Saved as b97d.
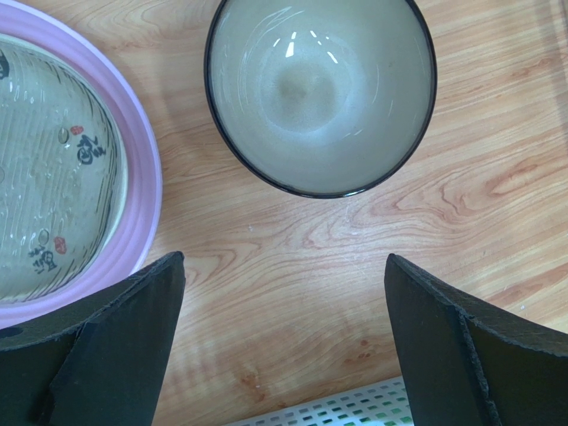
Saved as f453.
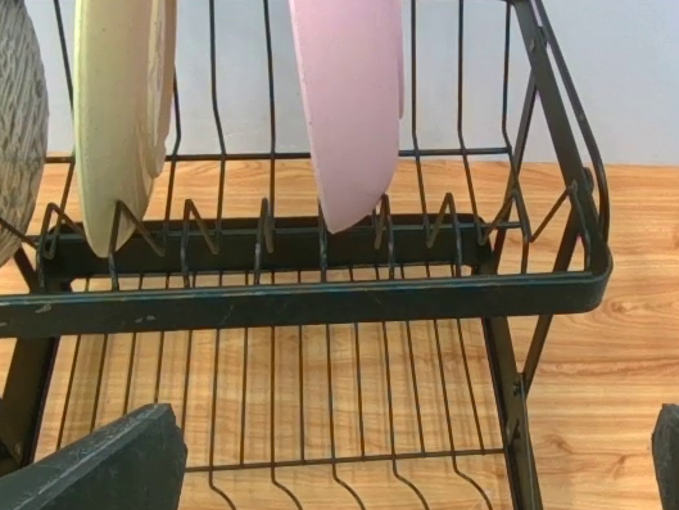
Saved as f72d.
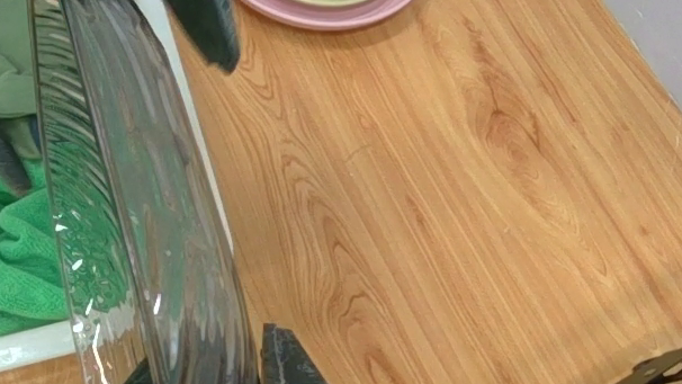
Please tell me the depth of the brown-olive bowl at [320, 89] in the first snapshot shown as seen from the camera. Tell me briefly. It's roughly 25.9 cm from the lens.
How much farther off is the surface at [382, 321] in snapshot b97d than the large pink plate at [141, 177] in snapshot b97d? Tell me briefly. Roughly 6.8 cm farther from the camera.
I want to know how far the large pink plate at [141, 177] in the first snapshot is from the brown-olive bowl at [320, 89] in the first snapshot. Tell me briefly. I get 13.0 cm.
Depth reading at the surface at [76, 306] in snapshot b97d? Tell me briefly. Roughly 9.2 cm from the viewpoint.
